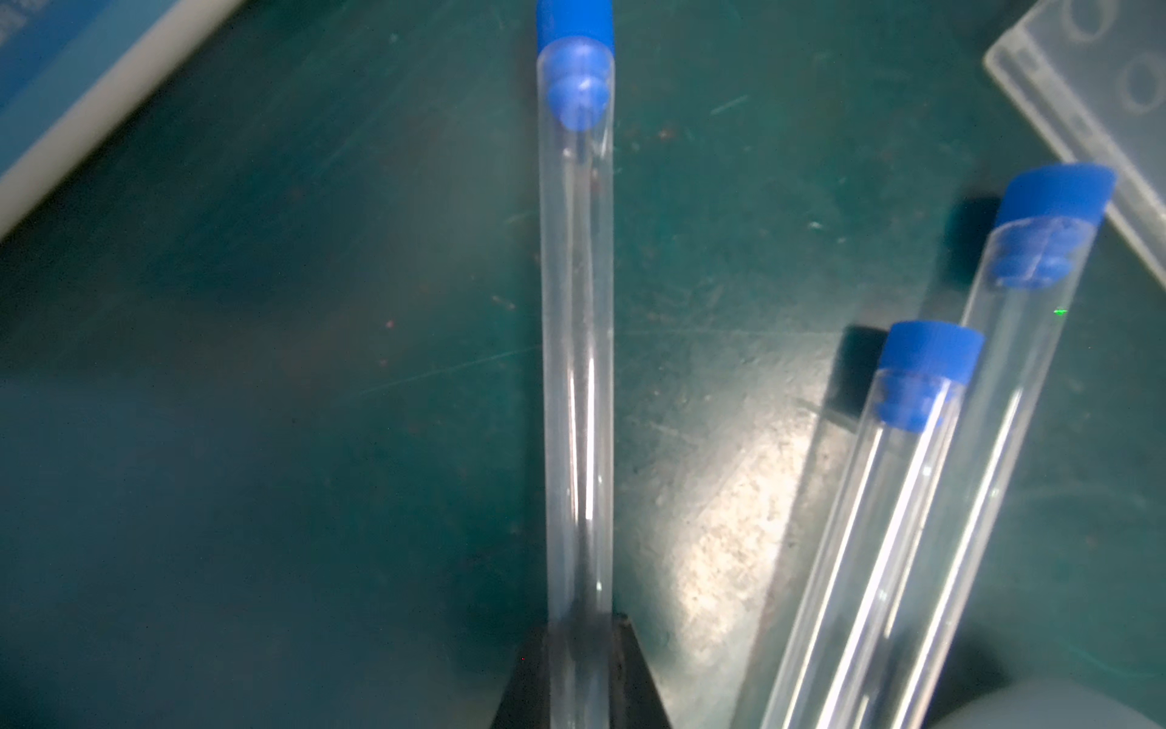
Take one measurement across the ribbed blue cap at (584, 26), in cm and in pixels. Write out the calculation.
Actual size ~ 1.5 cm
Edge pixels: (537, 26), (613, 26)
Apparent size = 613 - 537 = 76 px
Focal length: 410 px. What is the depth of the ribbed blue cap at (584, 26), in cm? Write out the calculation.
Depth = focal length * actual size / apparent size = 410 * 1.5 / 76 = 8.1 cm
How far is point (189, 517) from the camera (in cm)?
9.0
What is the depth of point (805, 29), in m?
0.086
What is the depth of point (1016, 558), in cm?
9.5
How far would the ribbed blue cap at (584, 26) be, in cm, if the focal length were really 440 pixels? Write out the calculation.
Depth = focal length * actual size / apparent size = 440 * 1.5 / 76 = 8.7 cm
